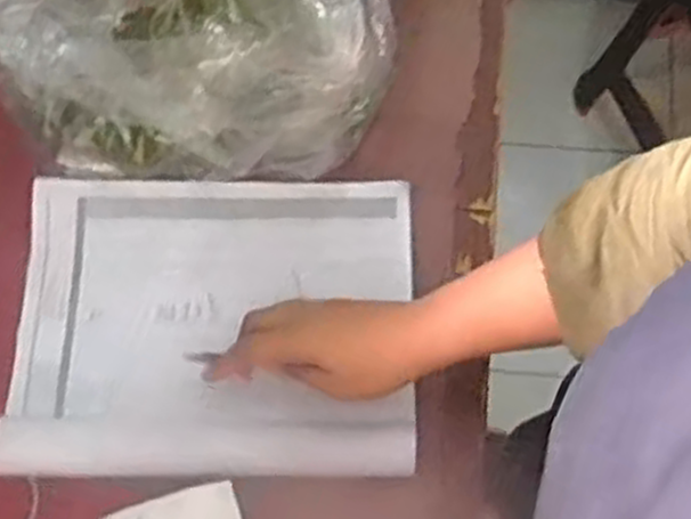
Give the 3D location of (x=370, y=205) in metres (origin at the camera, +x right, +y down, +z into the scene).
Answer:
(0.019, -0.043, 0.721)

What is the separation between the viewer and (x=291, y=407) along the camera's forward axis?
0.653 m

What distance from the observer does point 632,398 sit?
35.5 centimetres

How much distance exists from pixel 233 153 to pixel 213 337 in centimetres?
14.1

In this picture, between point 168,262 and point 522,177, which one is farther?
point 522,177

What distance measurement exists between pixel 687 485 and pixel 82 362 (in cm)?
48.9

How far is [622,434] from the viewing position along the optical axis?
1.151 ft

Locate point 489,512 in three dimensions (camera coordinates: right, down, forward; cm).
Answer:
(10.0, 17.5, 63.6)

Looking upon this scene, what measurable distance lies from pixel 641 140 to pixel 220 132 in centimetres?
97.3

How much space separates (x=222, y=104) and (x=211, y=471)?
27.2 centimetres

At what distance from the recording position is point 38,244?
27.68 inches

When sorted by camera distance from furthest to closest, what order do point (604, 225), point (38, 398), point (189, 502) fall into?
point (38, 398)
point (189, 502)
point (604, 225)

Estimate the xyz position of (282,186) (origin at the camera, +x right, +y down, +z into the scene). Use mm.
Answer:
(-50, -58, 719)

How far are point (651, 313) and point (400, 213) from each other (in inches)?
14.02

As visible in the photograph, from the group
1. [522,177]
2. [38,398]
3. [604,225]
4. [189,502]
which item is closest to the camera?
[604,225]

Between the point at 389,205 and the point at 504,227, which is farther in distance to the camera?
the point at 504,227

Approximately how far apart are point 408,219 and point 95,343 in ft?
0.840

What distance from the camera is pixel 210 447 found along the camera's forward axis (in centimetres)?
65.4

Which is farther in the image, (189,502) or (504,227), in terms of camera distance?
(504,227)

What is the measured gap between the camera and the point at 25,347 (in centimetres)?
67.9

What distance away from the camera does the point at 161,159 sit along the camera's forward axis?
71.6cm

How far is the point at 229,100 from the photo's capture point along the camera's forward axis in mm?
695

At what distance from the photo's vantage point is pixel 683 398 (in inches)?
13.10
